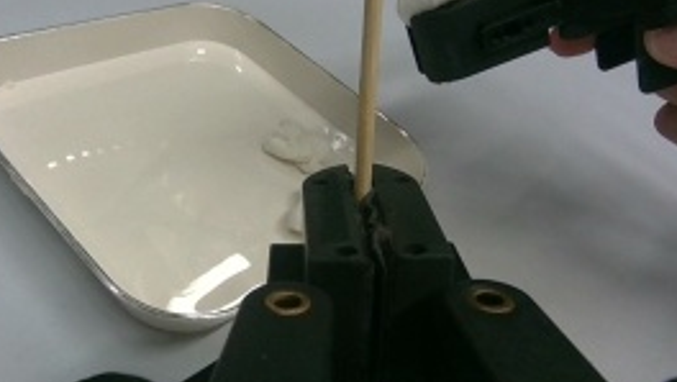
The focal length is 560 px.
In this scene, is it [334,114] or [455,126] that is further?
[455,126]

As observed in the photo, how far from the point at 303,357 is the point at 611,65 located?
0.20m

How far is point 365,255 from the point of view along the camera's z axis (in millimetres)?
81

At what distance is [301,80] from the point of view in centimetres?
27.5

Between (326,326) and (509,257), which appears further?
(509,257)

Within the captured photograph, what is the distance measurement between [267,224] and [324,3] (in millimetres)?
209

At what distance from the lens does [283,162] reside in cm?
24.1

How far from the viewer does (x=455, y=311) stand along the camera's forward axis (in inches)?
2.83

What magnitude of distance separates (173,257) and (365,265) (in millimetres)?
125

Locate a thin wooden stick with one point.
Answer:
(373, 29)

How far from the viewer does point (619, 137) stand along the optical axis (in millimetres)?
370

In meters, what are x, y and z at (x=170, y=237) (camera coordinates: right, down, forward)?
(-0.059, 0.016, 0.193)

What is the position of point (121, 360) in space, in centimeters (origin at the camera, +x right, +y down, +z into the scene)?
(-6.3, 4.9, 15.8)

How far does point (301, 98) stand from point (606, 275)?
0.540 ft

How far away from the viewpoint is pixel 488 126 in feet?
1.06

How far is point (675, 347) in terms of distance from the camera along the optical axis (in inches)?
9.53

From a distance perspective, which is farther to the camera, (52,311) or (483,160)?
(483,160)

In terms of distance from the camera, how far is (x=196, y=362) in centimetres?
16.5
